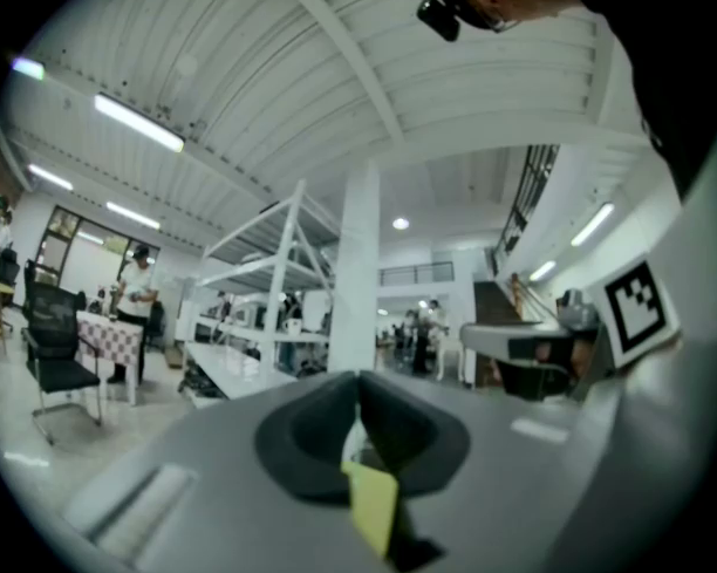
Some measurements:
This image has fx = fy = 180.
pixel x=441, y=381 depth estimate:
2.52m
pixel x=213, y=220 depth estimate:
2.76m
pixel x=225, y=365 depth estimate:
1.32m
pixel x=470, y=375 depth estimate:
2.14m
pixel x=291, y=204 depth estimate:
0.98m
pixel x=266, y=380 depth estimate:
0.72m
